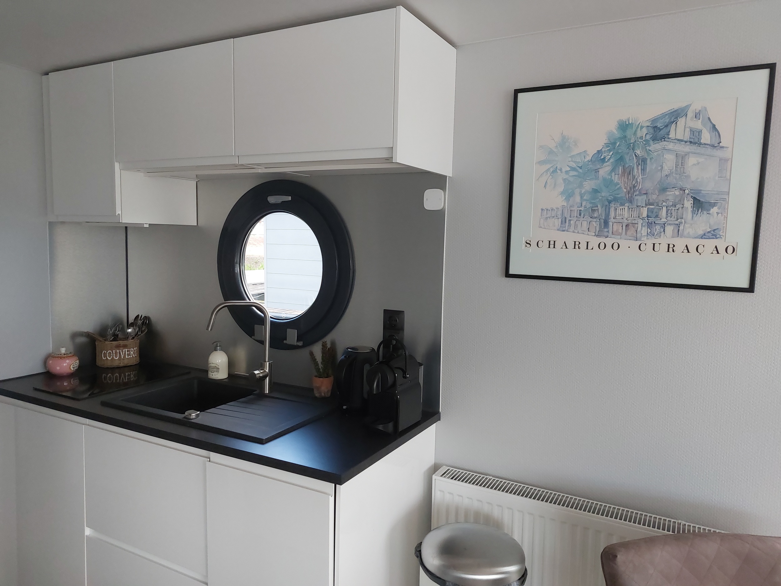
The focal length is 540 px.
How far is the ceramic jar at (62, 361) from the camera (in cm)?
235.9
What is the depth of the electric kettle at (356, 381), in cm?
197.3
